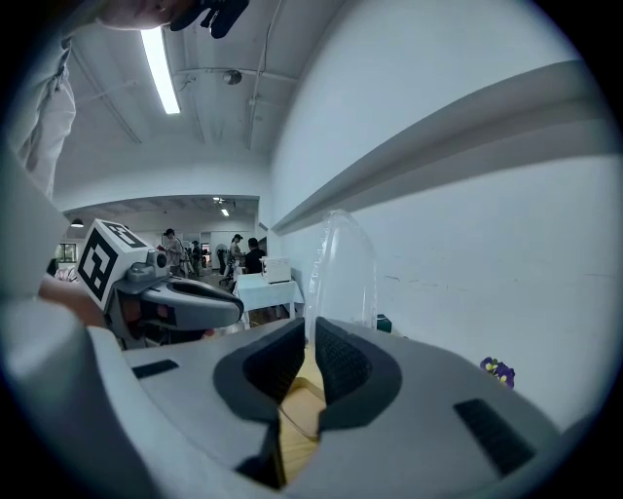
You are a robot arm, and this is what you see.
Q: How much depth separates point column 187, row 324 from point column 361, row 161?
A: ~41.5 cm
Q: How far apart are point column 361, row 161 and point column 245, row 141 in real space, point to point?
A: ~286.6 cm
Q: Estimate the distance between the camera and point column 445, row 201.
A: ~36.6 cm
Q: How far is point column 210, row 125 from me, looking through this camera?
A: ~172.3 cm
Q: Point column 384, row 127 vs point column 259, row 152: is the first one farther from the camera? Yes or no?
A: No
